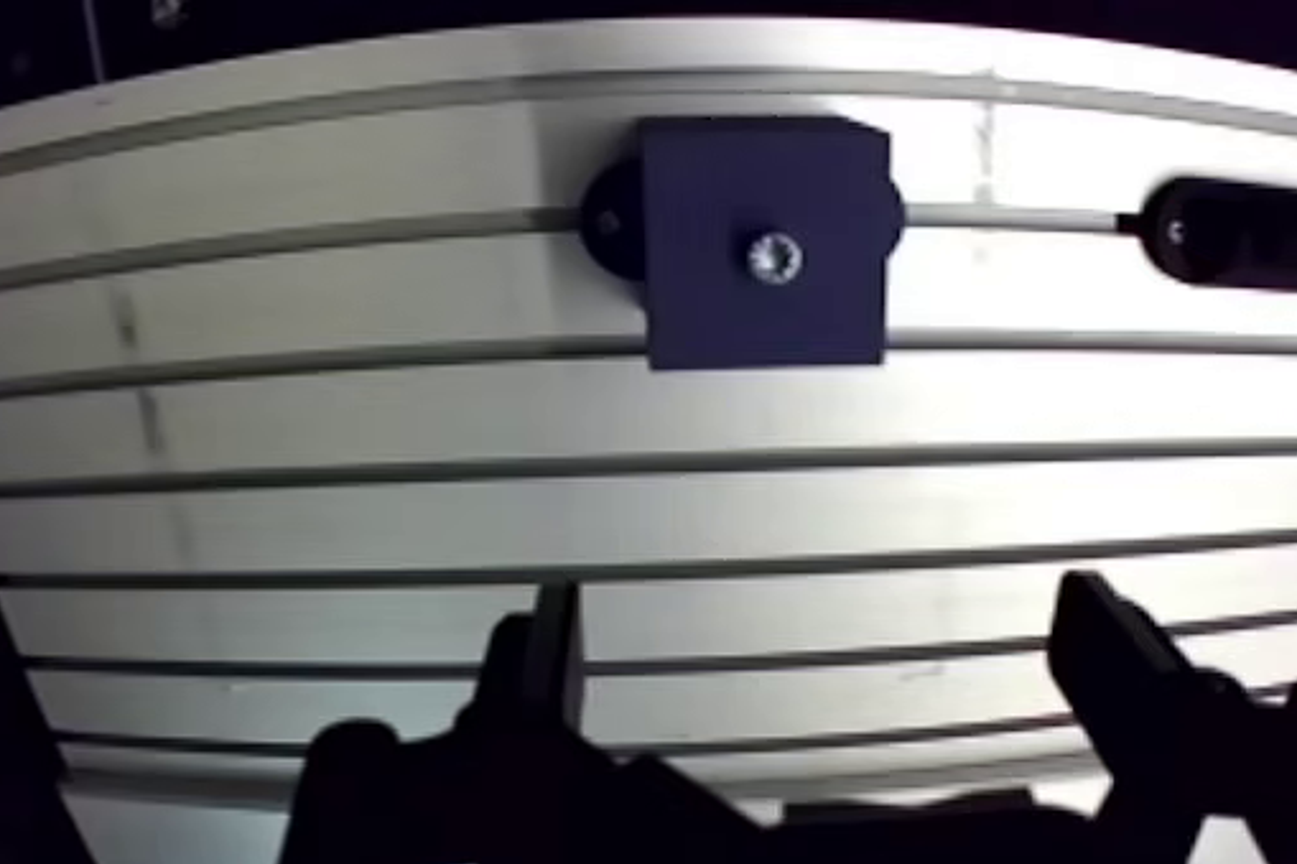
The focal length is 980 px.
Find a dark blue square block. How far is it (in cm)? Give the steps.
Location: (778, 177)
Edge pixels: (646, 245), (899, 236)
Apparent size = √((899 − 646)² + (245 − 236)²) = 253 px
Physical size ≈ 7.7 cm
Distance from the camera = focal length × physical size / apparent size = 980 × 7.7 / 253 = 29.8 cm
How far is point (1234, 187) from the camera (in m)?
0.336
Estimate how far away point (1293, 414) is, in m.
0.387
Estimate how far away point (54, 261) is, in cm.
35.2
